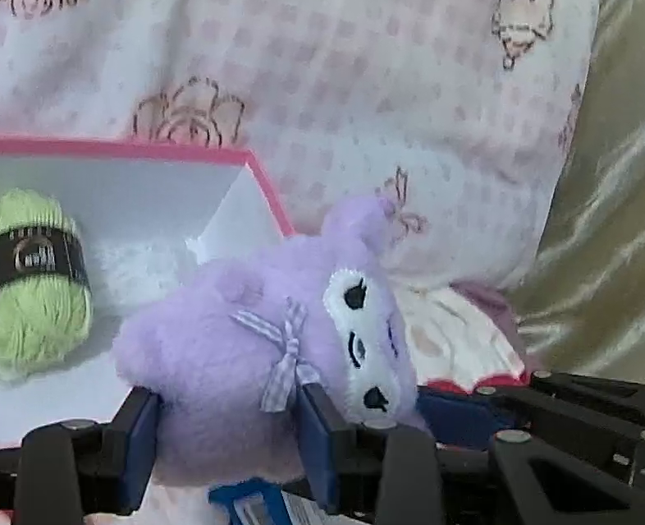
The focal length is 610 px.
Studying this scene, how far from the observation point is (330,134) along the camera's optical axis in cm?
52.3

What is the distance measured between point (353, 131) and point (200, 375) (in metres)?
0.419

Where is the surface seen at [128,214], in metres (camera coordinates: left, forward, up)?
(0.150, 0.459, 0.038)

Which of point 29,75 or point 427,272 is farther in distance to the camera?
point 427,272

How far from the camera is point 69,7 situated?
360 millimetres

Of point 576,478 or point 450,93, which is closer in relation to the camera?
point 576,478

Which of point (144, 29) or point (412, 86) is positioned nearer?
point (144, 29)

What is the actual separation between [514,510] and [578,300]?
0.988 m

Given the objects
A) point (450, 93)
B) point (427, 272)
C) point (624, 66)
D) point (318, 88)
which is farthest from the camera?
point (624, 66)

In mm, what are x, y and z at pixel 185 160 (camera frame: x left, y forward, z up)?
(100, 442, 76)

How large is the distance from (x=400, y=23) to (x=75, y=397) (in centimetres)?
38.6

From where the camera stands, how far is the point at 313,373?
0.509ft

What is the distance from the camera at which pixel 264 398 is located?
146mm

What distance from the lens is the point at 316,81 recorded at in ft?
1.592

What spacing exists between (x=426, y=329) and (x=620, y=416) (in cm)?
42.6

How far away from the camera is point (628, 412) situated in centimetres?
19.0

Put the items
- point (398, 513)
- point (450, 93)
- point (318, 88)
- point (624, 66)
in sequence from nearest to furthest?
point (398, 513), point (318, 88), point (450, 93), point (624, 66)

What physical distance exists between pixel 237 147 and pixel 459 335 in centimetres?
31.0

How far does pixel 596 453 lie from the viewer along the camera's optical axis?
0.577 ft

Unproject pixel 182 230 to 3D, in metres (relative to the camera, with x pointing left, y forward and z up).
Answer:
(0.117, 0.508, 0.027)

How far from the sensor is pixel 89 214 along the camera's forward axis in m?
0.438

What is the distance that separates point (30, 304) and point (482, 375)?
17.59 inches

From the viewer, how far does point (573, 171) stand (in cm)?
93.1
